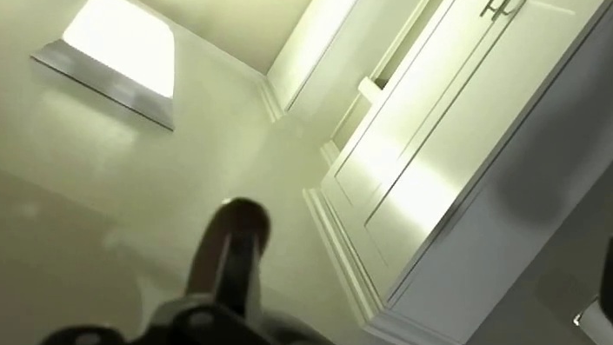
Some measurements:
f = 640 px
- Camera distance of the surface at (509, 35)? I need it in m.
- 1.95 m.
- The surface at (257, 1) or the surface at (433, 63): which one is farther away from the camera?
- The surface at (257, 1).
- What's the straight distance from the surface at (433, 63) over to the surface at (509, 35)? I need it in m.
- 0.41 m.
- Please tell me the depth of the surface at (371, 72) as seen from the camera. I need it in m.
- 3.37 m.
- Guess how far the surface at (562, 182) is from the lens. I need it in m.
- 1.76 m.
